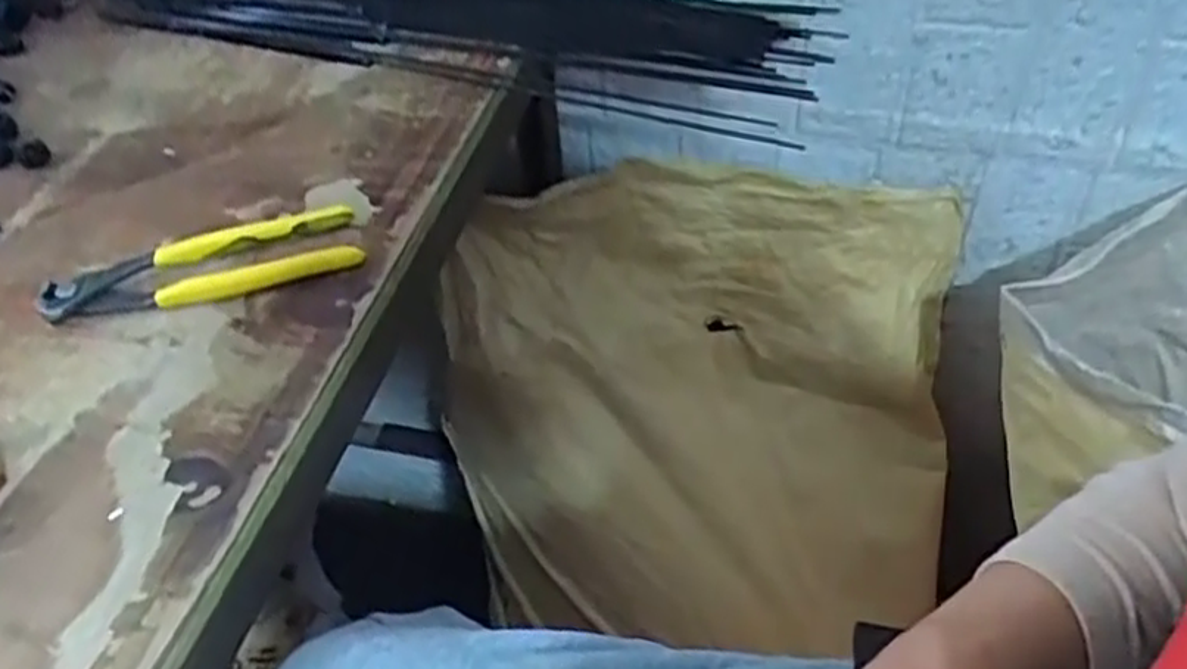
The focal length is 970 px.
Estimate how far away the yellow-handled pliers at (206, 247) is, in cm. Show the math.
Opposite edges: (38, 306), (345, 204)
Physical size across the view ≈ 17.4 cm
Size in the image = sqrt((345 - 38)^2 + (306 - 204)^2) = 324 px
Depth = focal length * physical size / size in the image = 970 * 17.4 / 324 = 52.1 cm
